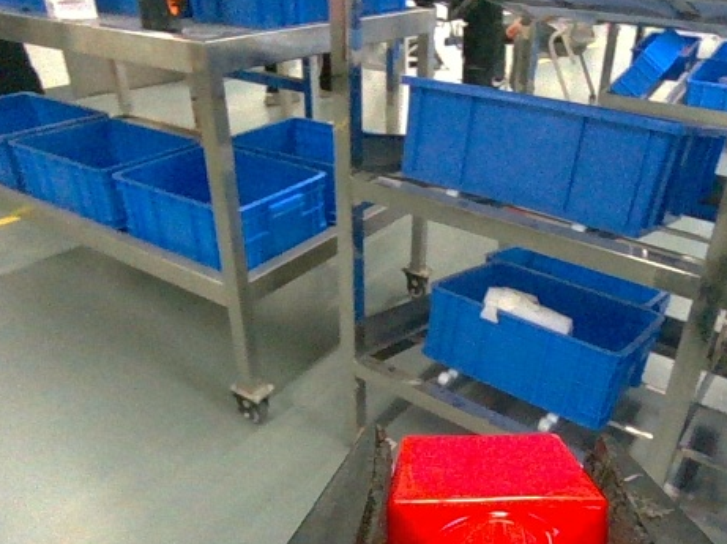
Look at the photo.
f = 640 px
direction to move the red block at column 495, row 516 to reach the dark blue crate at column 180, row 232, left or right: left
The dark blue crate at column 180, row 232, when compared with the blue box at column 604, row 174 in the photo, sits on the left.
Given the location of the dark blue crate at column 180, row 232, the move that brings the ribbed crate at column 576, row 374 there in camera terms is 855 millimetres to the left, 305 millimetres up and 295 millimetres forward.
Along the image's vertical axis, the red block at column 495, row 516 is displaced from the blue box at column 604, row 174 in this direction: down.
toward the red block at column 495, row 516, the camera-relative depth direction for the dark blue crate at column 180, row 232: closer
